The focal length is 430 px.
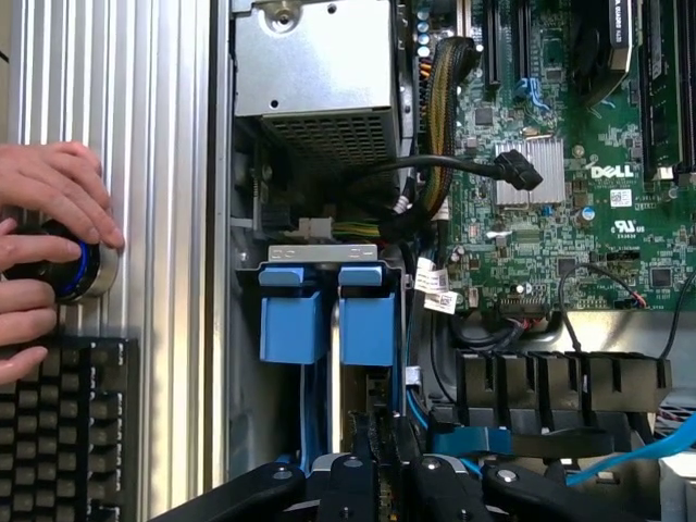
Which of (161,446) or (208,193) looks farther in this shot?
(161,446)

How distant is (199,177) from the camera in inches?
14.04

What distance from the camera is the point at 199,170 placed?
1.171 feet

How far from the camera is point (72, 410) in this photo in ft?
1.040

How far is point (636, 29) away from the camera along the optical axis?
223mm

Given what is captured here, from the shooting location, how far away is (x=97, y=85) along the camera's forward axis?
0.375 metres

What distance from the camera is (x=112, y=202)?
0.366 meters

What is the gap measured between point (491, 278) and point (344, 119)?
0.565 ft

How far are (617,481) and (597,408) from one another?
3.4cm

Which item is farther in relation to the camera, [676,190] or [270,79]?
[676,190]

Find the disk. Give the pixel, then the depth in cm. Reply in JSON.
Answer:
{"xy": [370, 327], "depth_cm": 16.8}

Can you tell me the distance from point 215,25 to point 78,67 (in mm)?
292

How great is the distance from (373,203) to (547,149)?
0.123 meters

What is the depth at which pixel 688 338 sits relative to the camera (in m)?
0.285

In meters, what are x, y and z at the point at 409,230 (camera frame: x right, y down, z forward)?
(0.035, -0.020, 0.240)

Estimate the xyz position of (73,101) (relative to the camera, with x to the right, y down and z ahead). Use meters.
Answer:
(-0.244, -0.146, 0.377)

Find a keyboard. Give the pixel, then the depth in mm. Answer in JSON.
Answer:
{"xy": [60, 425], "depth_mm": 319}

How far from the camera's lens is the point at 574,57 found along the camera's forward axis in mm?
276

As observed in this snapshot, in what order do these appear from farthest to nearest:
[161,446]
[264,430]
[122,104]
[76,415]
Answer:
[122,104], [161,446], [76,415], [264,430]
